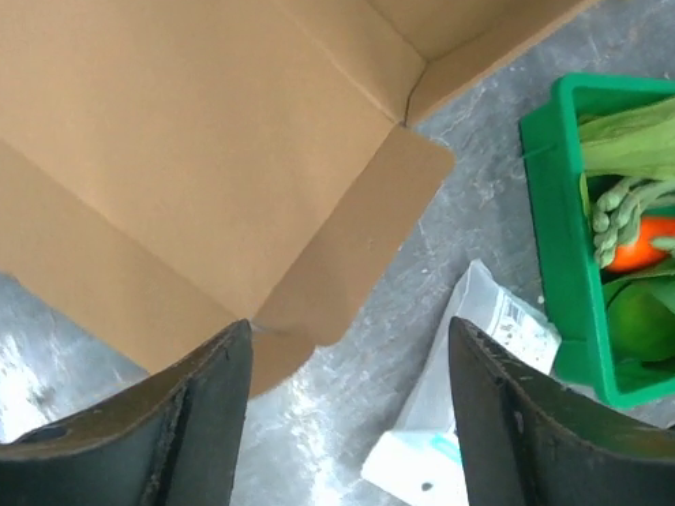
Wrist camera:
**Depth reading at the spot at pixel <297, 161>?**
35.8cm

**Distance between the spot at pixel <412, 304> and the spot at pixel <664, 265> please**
21.6cm

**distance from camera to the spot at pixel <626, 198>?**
38.3cm

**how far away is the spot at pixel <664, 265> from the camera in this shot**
41.9cm

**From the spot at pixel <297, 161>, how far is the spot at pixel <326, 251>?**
6.4cm

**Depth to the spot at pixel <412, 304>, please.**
38.1cm

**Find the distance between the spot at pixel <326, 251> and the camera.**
34.6cm

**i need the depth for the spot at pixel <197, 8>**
34.4cm

